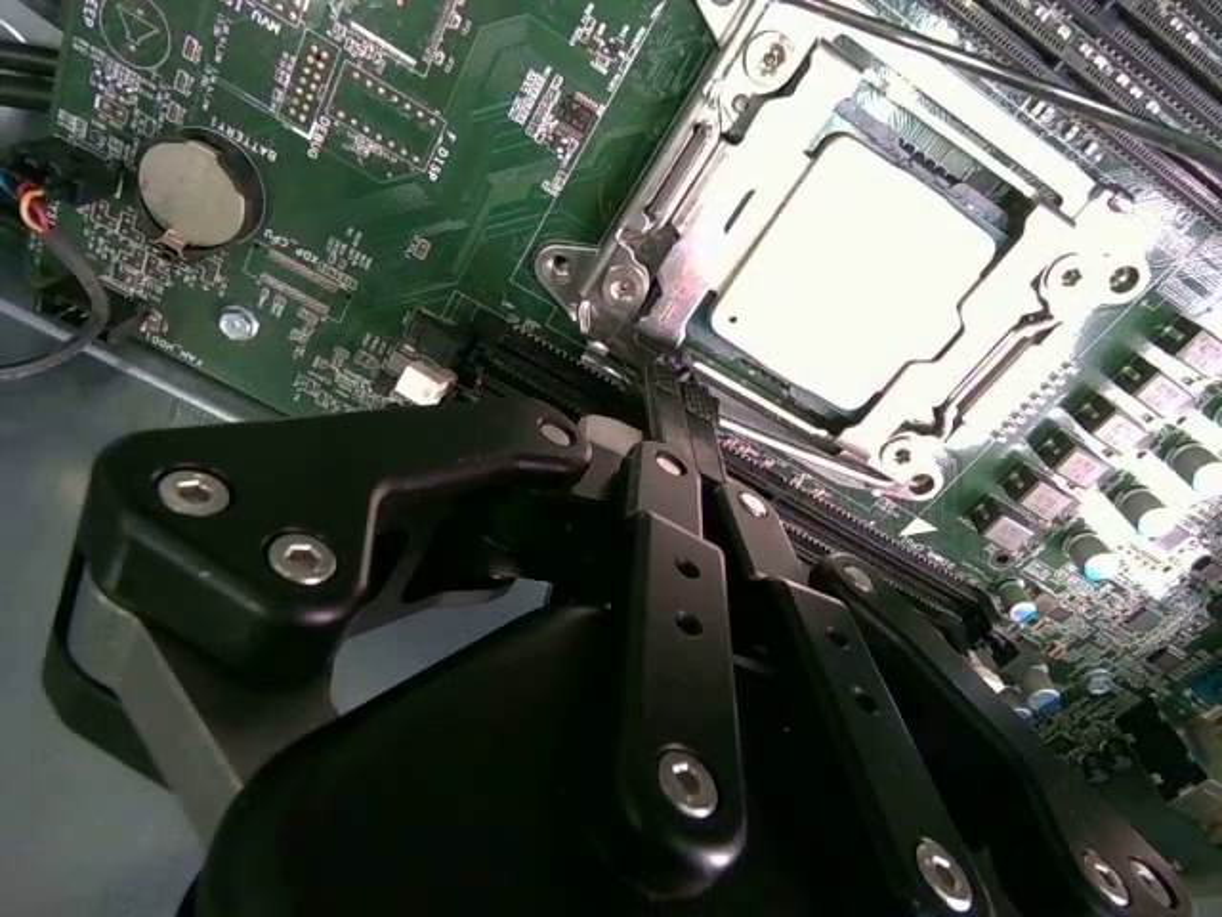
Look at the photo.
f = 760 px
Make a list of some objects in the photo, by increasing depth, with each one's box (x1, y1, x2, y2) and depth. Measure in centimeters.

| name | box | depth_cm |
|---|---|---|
| green motherboard | [53, 0, 1222, 758] | 14.1 |
| silver capacitor | [1167, 443, 1222, 497] | 15.7 |
| silver capacitor | [1113, 487, 1176, 539] | 16.2 |
| silver capacitor | [1064, 531, 1123, 583] | 17.1 |
| silver capacitor | [997, 579, 1039, 625] | 17.9 |
| silver capacitor | [1020, 663, 1062, 714] | 19.1 |
| silver capacitor | [1085, 669, 1117, 697] | 19.7 |

